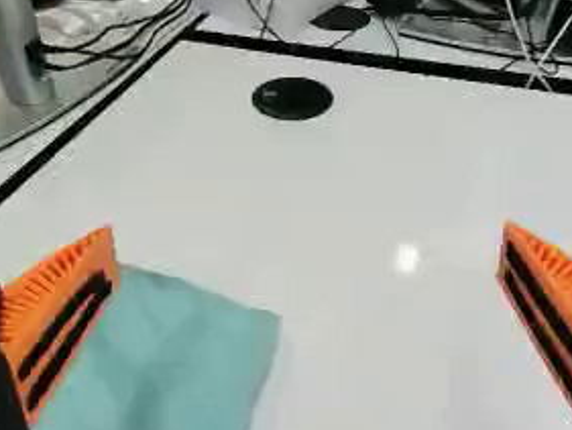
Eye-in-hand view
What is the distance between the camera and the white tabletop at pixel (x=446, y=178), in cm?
Roughly 42.9 cm.

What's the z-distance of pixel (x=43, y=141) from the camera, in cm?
47.8 cm, roughly.

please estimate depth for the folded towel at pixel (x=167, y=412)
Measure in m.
0.274 m, roughly.

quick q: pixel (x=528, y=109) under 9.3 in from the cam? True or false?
false

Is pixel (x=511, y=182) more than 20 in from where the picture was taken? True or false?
false

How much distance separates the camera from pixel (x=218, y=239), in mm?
376 mm, roughly.

